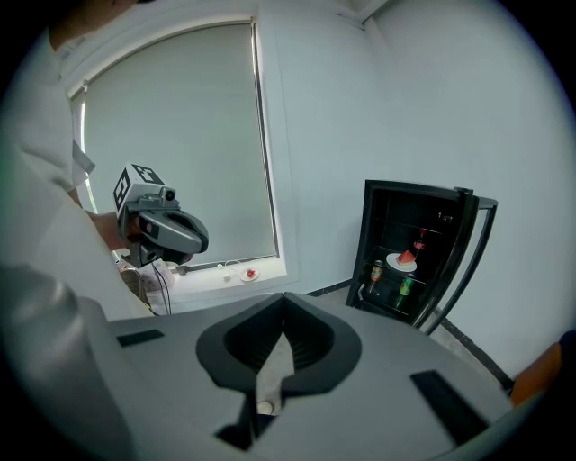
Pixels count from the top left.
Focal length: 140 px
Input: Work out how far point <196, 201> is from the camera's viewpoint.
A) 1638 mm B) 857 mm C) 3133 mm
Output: B)
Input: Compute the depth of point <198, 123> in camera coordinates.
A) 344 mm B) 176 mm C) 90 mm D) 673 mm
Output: D)
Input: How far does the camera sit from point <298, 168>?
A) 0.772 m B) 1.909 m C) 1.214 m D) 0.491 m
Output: A)
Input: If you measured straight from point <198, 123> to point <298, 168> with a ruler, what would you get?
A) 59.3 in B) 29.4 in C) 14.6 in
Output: B)
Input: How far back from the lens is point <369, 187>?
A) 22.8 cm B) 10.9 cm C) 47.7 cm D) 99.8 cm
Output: C)
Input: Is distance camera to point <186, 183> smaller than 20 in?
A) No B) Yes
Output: A)
